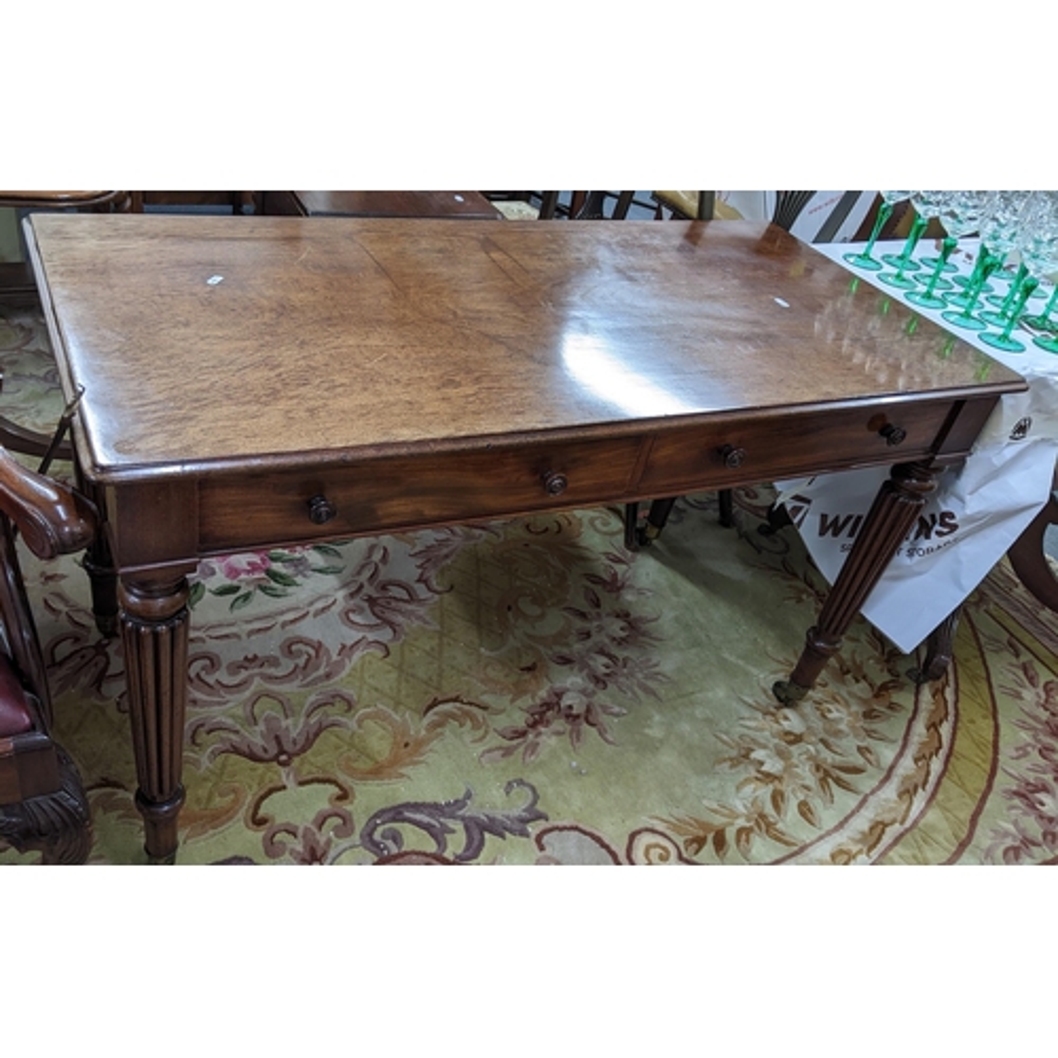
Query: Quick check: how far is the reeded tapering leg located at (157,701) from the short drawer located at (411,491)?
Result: 0.46 m or so.
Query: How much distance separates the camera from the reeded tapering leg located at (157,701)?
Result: That's 1.84 m.
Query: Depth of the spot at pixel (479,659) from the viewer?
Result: The depth is 2.64 m.
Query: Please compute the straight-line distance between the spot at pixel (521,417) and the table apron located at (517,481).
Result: Best guess: 0.11 m.
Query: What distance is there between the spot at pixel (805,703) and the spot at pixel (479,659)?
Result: Around 0.69 m.
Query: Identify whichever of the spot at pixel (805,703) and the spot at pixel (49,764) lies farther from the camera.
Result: Looks like the spot at pixel (805,703).
